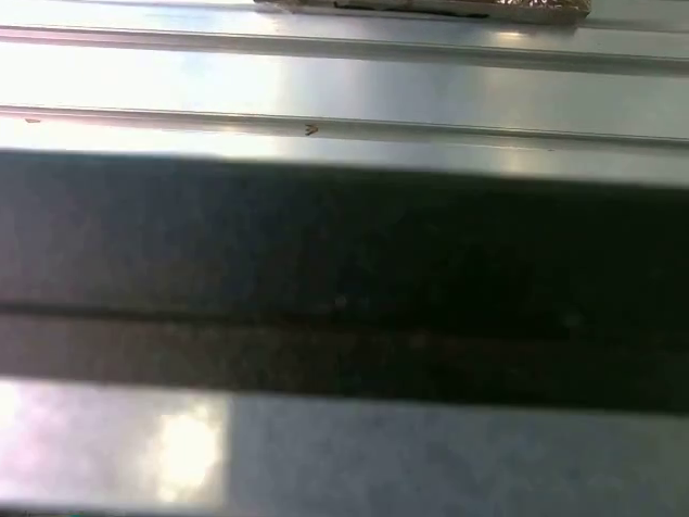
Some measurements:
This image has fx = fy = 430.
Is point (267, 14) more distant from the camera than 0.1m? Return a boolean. True
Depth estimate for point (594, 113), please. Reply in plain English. It's about 0.202m away.
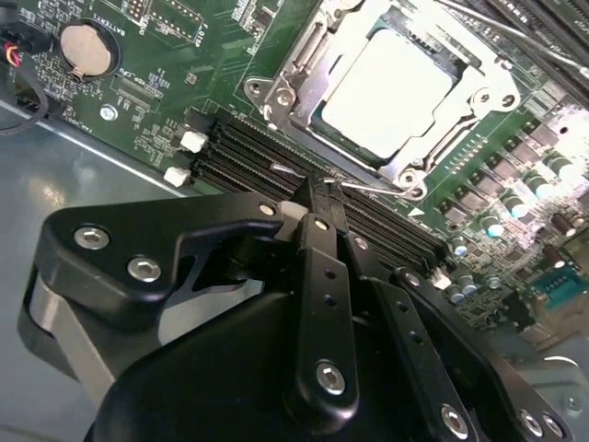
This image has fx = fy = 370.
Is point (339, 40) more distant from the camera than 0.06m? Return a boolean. True
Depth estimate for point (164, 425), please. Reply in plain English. It's about 0.050m away.
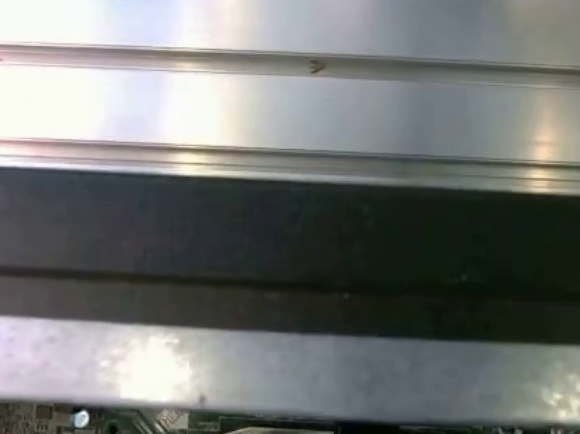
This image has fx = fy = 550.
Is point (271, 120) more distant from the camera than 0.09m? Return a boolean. True
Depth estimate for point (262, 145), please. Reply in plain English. It's about 0.223m away.
